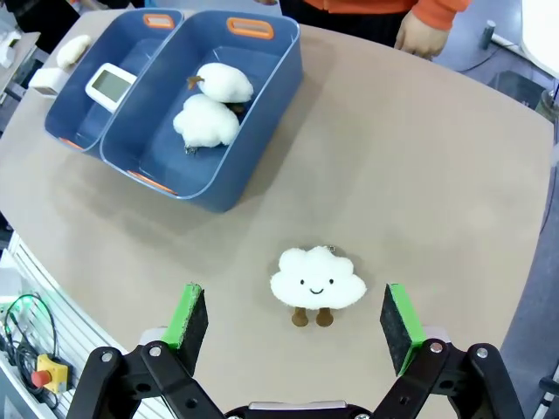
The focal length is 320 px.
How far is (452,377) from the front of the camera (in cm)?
8.4

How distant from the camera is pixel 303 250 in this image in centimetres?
36.1

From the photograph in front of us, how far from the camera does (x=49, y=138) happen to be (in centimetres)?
56.0

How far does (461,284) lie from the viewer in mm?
335

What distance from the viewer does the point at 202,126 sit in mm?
399

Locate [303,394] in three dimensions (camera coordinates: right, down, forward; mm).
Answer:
(28, 217, 343)

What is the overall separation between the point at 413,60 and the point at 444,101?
85mm

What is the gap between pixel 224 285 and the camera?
397mm

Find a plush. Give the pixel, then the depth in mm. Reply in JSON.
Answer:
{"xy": [316, 278], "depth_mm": 332}

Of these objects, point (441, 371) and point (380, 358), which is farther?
point (380, 358)

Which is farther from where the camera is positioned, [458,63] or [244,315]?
[458,63]

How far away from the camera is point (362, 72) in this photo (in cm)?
43.1

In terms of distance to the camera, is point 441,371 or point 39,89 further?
point 39,89

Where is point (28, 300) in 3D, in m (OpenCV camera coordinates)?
(-0.675, 0.228, 0.636)

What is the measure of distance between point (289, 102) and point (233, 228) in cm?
19.6

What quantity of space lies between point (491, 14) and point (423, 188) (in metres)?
1.94

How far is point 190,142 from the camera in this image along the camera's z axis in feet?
1.34

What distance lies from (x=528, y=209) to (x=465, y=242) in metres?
0.11
